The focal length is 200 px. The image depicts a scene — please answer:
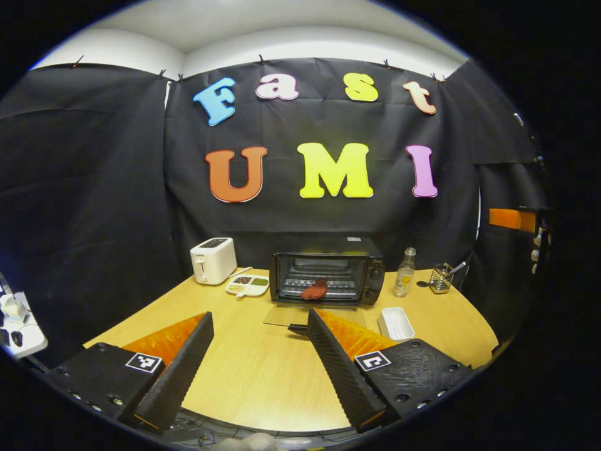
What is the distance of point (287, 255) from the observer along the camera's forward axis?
1.759 feet

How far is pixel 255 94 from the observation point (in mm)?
788

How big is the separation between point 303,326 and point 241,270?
1.531 feet

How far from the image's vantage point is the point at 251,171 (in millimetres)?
854

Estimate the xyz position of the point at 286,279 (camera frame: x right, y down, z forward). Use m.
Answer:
(-0.042, 0.201, 0.641)

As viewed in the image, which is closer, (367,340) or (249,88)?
(367,340)

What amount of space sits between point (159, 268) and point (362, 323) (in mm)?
919

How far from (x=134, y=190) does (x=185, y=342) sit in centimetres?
88.9

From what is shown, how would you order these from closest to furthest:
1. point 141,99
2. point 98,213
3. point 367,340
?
point 367,340, point 98,213, point 141,99

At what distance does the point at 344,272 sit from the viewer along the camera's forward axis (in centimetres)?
67.7

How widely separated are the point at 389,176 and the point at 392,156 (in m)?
0.11

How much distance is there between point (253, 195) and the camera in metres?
0.87

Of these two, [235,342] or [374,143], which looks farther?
[374,143]

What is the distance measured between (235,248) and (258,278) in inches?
10.08

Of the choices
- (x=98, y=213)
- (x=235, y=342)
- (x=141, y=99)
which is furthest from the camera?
(x=141, y=99)

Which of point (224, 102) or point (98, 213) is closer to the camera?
point (98, 213)

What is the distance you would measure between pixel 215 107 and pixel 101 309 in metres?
1.25

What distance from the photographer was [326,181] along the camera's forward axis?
85.0cm

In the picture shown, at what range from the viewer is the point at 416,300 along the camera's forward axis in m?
0.54

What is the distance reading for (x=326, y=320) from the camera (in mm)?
125

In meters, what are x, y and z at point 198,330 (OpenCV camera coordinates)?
(-0.061, 0.076, 0.098)

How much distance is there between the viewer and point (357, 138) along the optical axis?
81.1 centimetres

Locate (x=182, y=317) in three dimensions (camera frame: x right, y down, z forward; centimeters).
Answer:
(-32.7, 30.7, 44.5)
